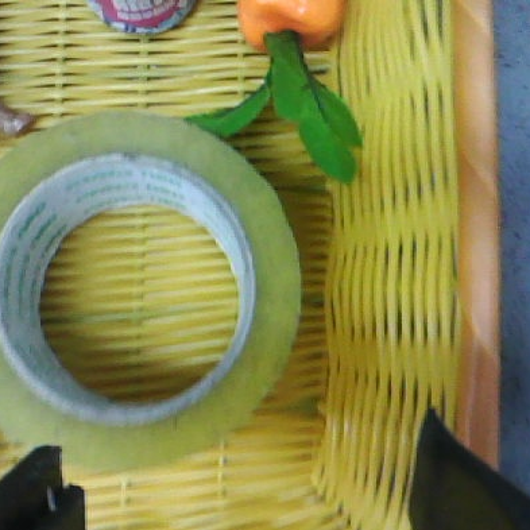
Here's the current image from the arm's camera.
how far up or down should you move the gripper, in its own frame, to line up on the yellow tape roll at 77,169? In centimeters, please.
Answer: Up: 3.7 cm.
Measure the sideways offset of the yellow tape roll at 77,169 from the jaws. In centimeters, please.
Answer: Left: 5.3 cm.
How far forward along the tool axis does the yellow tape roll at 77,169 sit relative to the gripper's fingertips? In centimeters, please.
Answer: 11.9 cm.
